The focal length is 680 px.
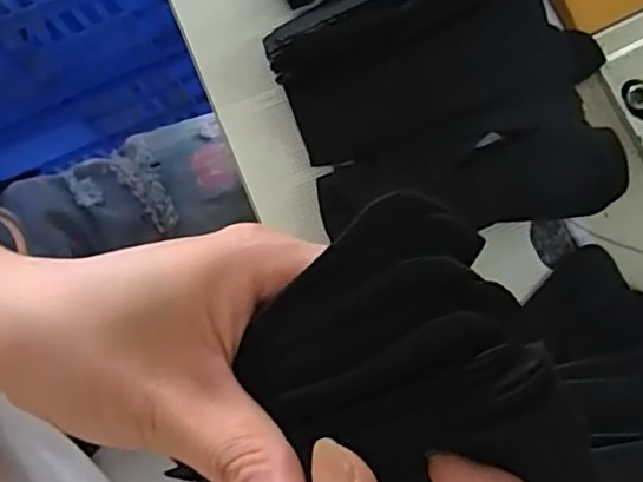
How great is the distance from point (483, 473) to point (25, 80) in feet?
2.005

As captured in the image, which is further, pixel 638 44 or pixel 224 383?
pixel 638 44

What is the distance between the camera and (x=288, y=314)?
7.02 inches

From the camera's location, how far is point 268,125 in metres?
0.290

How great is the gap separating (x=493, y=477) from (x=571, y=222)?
136mm

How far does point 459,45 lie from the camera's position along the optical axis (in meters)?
0.269

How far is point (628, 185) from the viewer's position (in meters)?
0.268

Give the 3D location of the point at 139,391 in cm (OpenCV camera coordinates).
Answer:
(-4.7, 3.9, 18.4)

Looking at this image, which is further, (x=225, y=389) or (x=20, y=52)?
(x=20, y=52)

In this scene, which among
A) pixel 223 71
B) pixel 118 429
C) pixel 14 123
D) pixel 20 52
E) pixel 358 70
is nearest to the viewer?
pixel 118 429

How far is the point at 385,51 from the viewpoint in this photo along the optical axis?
266mm

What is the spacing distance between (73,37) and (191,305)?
1.715 feet

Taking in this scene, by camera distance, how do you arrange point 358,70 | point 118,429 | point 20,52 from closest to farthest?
point 118,429 → point 358,70 → point 20,52

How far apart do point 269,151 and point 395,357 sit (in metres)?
0.146

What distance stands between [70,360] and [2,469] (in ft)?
0.275

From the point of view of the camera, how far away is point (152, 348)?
18.5cm

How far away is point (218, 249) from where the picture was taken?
0.630 feet

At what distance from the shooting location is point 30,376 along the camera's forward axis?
0.630 feet

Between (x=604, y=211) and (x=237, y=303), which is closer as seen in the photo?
(x=237, y=303)

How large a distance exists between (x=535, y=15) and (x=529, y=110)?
4.2cm

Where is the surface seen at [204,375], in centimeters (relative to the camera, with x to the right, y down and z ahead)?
(-3.1, 3.5, 18.5)

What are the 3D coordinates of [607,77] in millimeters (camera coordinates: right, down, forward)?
(116, -67, 268)

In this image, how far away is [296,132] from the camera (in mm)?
287
